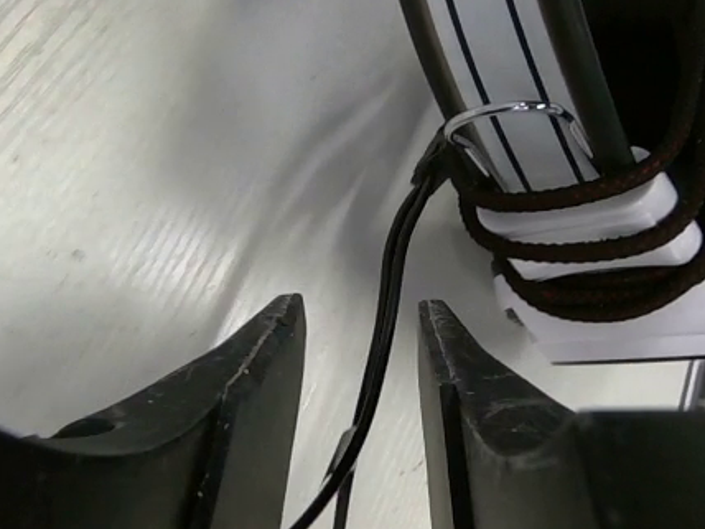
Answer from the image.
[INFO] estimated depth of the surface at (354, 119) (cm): 22.5
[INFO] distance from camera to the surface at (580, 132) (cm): 13.1
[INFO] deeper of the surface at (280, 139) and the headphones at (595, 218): surface at (280, 139)
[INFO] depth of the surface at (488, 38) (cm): 12.5
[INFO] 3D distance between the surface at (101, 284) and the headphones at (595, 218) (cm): 12.7
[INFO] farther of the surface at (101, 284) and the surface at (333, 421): surface at (333, 421)
